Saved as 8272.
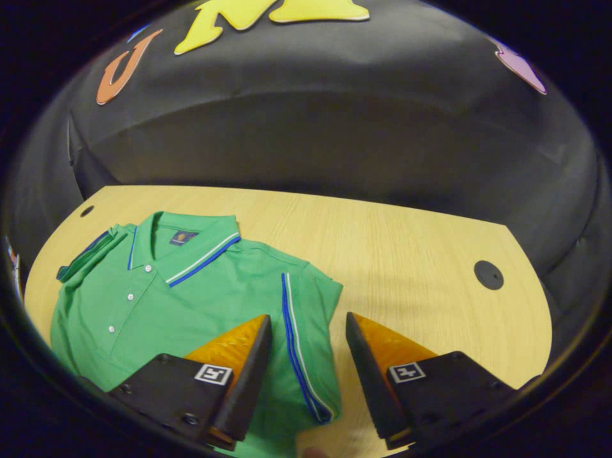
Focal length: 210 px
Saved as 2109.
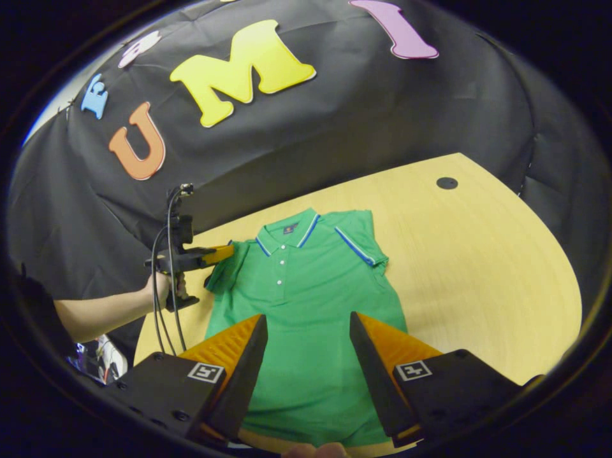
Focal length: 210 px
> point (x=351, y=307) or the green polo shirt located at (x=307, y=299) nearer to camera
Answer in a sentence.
The nearer to the camera, of point (x=351, y=307) and the green polo shirt located at (x=307, y=299), is point (x=351, y=307).
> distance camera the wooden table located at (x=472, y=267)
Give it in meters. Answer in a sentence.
Relative to the camera, the wooden table located at (x=472, y=267) sits at a depth of 0.230 m.
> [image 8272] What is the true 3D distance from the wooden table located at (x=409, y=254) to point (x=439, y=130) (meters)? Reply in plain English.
Straight-line distance, the wooden table located at (x=409, y=254) to point (x=439, y=130): 0.207 m.
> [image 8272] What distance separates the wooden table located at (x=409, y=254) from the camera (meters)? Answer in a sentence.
Relative to the camera, the wooden table located at (x=409, y=254) sits at a depth of 0.212 m.
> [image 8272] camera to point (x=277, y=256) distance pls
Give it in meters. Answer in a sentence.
Judging by eye, point (x=277, y=256) is 0.204 m from the camera.
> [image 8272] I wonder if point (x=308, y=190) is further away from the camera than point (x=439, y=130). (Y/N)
Y
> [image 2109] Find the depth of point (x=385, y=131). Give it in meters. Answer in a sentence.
Looking through the camera, point (x=385, y=131) is about 0.455 m away.
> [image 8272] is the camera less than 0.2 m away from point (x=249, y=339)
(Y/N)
Y
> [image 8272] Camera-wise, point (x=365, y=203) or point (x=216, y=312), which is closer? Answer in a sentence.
Weighing point (x=365, y=203) against point (x=216, y=312) for camera distance, the nearer is point (x=216, y=312).
